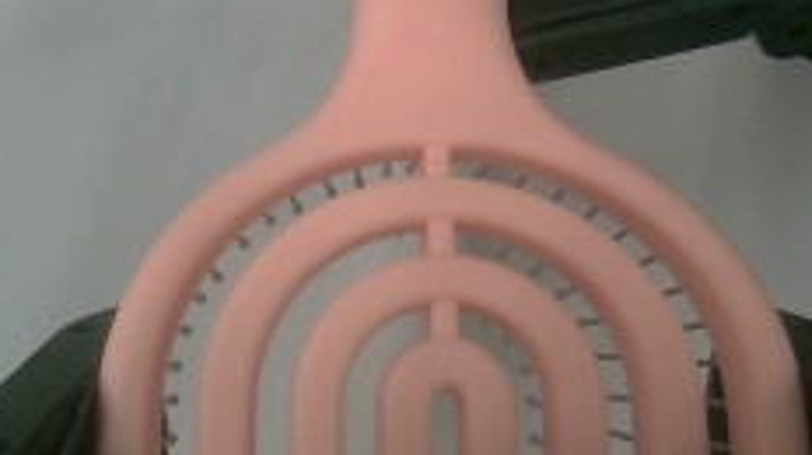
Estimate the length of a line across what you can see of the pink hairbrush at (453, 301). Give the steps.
Real size ≈ 6.3 cm
Edges: (124, 301), (768, 301)
Size in pixels = 768 - 124 = 644 px
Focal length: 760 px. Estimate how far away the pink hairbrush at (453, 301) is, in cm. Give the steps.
Distance = focal length * real size / size in pixels = 760 * 6.3 / 644 = 7.4 cm
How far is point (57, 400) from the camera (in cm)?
7.0
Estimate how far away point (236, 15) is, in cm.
21.2
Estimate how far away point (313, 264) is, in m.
0.074
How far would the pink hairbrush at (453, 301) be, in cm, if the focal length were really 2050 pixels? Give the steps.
Distance = focal length * real size / size in pixels = 2050 * 6.3 / 644 = 20.1 cm
